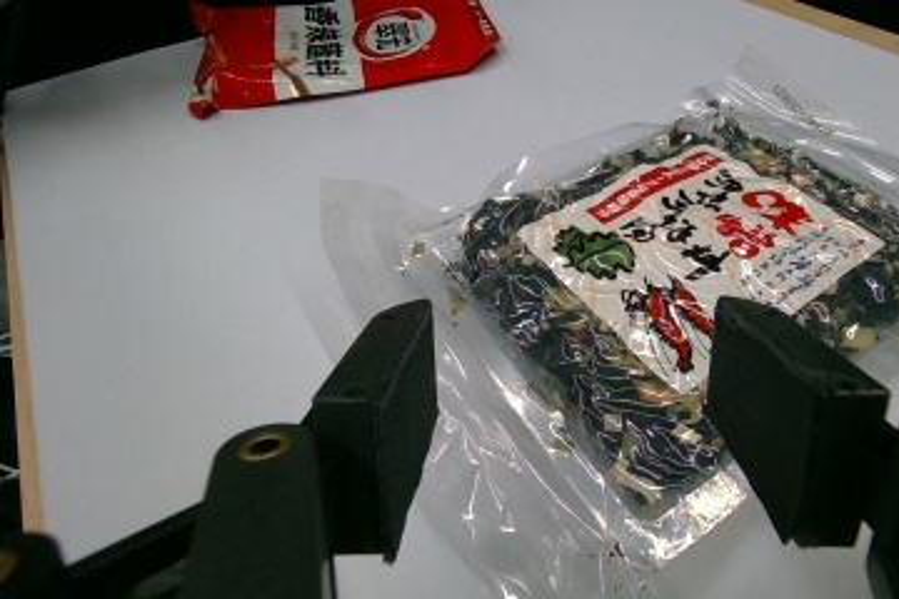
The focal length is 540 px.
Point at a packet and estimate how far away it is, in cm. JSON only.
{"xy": [288, 53], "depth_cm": 38.8}
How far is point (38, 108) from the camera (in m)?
0.371
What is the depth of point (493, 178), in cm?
29.0
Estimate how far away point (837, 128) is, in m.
0.290
